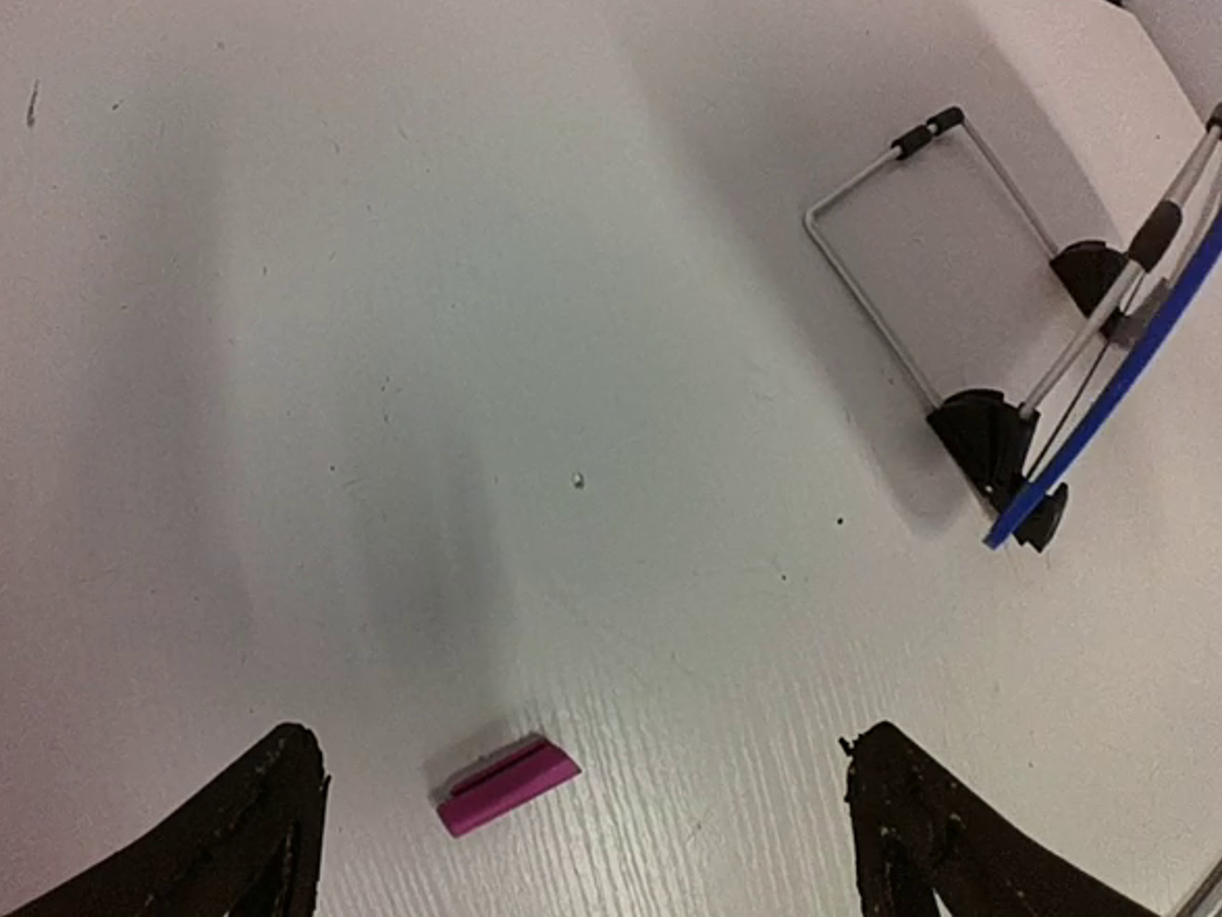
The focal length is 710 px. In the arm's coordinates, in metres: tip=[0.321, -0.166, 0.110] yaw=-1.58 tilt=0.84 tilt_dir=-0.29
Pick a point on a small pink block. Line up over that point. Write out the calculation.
Small pink block: pixel (530, 770)
Where the gripper would land: (483, 708)
Offset right in the image ~ 0.013 m
Offset up in the image ~ -0.018 m
Image right, in the arm's axes = (cos(yaw), sin(yaw)) = (cos(-1.58), sin(-1.58)) = (-0.009, -1.000)
Image up, in the arm's axes = (-sin(yaw), cos(yaw)) = (1.000, -0.009)
Move = offset right * image right + offset up * image up = 0.013 * (-0.009, -1.000) + (-0.018) * (1.000, -0.009) = (-0.018, -0.013) m
New position = tip + move = (0.321, -0.166) + (-0.018, -0.013) = (0.303, -0.179) m
Distance to move = sqrt((-0.018)**2 + (-0.013)**2) = 0.022 m
Already lined up (within 0.02 m)? 0.022 >= 0.02, so no
